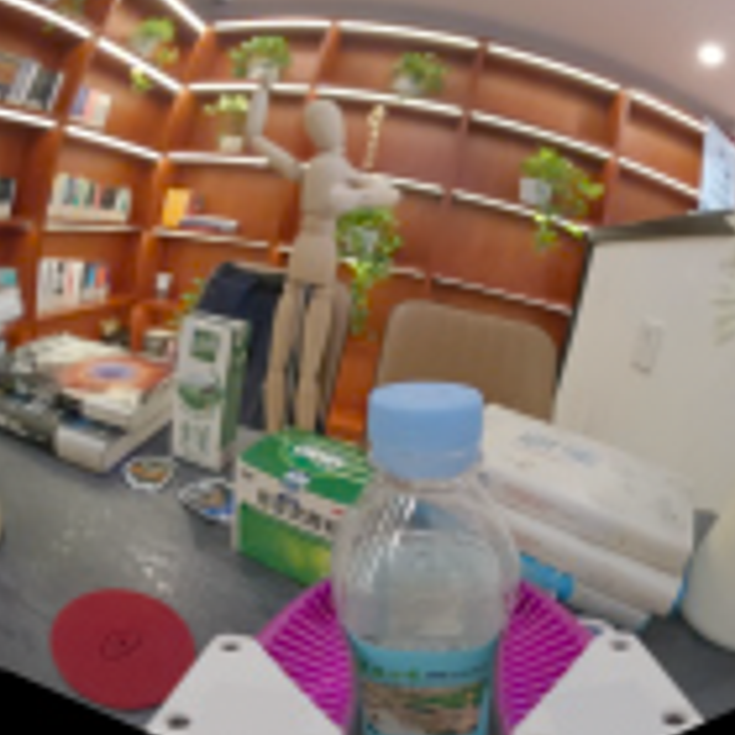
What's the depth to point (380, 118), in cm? roughly 228.3 cm
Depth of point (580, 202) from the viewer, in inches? roughly 87.4 in
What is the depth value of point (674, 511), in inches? roughly 12.2 in
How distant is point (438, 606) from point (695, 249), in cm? roughly 86.3 cm
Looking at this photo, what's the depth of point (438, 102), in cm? roughly 218.5 cm
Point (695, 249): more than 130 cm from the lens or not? no
